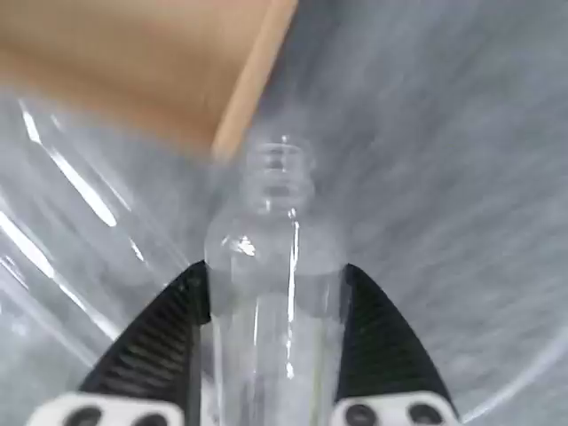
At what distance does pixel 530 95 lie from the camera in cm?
13.8

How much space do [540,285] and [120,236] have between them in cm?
16.5

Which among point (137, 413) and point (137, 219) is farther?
point (137, 219)

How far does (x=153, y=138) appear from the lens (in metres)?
0.14

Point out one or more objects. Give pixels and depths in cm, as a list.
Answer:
- uncapped bottle [276, 204]: 13.3 cm

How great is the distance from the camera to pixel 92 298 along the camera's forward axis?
15.6cm

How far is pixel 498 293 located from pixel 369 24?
0.375 ft

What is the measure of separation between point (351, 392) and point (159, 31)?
0.12 m

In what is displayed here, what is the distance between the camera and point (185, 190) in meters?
0.14

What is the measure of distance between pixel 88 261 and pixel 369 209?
4.22 inches

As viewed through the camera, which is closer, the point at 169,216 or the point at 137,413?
the point at 137,413

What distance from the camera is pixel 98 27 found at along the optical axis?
0.422 feet

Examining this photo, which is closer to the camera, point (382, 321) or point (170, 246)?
point (382, 321)

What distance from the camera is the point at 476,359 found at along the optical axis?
17.2 cm

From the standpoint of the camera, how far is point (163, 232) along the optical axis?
148mm

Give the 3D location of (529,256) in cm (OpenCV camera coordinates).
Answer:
(9.3, 1.7, 15.7)

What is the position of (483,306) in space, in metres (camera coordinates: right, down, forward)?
(0.078, 0.038, 0.164)

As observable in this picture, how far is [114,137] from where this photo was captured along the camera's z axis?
0.451 ft
